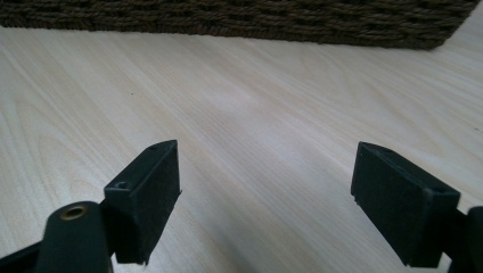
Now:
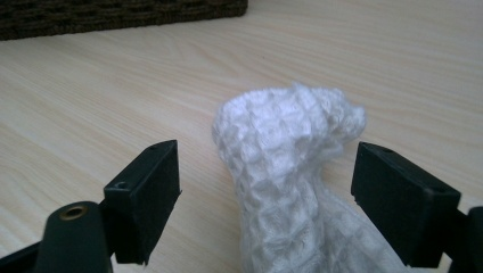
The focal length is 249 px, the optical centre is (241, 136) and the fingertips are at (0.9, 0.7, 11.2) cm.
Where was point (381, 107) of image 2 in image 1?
out of view
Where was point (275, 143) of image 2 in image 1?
out of view
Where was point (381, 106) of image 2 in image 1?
out of view
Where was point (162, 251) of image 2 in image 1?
out of view
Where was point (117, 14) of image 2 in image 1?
[278, 23]
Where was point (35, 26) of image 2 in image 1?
[179, 23]
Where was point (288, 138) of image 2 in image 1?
out of view
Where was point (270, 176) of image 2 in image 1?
out of view
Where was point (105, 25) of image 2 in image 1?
[255, 33]
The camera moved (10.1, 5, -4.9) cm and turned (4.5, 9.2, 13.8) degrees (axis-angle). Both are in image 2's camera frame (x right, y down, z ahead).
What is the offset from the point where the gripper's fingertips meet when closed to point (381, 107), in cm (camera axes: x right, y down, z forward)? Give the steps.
Match in image 1: out of view, so can't triangulate
Depth ≈ 19.7 cm
Right of the camera = (x − centre x) × depth ÷ focal length = (381 − 241) × 19.7 ÷ 249 = 11.1 cm
Down from the camera = (y − centre y) × depth ÷ focal length = (107 − 136) × 19.7 ÷ 249 = -2.3 cm
Offset = (right, down, depth) − fingertips = (11.1, -2.3, 19.7) − (0.9, 0.7, 11.2) = (10.2, -3.0, 8.5) cm
Between the fingers? no
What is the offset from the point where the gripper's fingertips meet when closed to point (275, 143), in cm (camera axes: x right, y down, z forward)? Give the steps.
Match in image 1: out of view, so can't triangulate
Depth ≈ 10.0 cm
Right of the camera = (x − centre x) × depth ÷ focal length = (275 − 241) × 10.0 ÷ 249 = 1.4 cm
Down from the camera = (y − centre y) × depth ÷ focal length = (143 − 136) × 10.0 ÷ 249 = 0.3 cm
Offset = (right, down, depth) − fingertips = (1.4, 0.3, 10.0) − (0.9, 0.7, 11.2) = (0.5, -0.4, -1.2) cm
Between the fingers? yes
